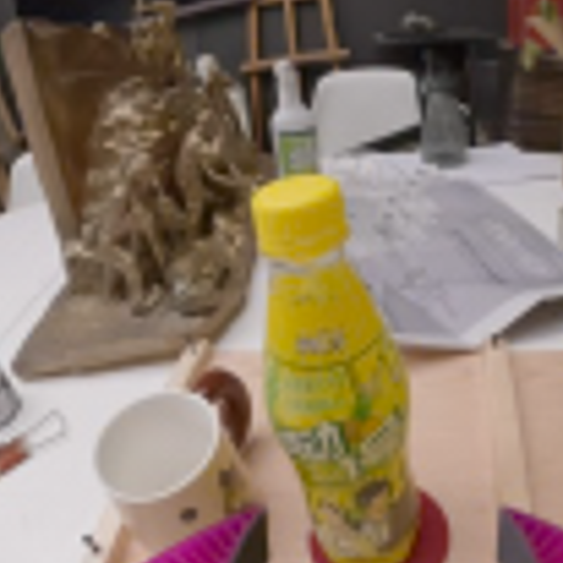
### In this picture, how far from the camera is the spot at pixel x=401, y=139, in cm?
The depth is 156.6 cm.

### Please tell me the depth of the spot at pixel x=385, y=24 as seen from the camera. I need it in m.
Depth: 2.054 m.

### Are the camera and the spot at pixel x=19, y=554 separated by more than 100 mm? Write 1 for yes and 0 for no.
1

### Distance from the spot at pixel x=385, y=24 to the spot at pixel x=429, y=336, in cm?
It comes to 212.4 cm.

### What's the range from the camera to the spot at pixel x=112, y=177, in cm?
I'd estimate 56.8 cm.

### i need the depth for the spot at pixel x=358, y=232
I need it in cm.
The depth is 62.6 cm.

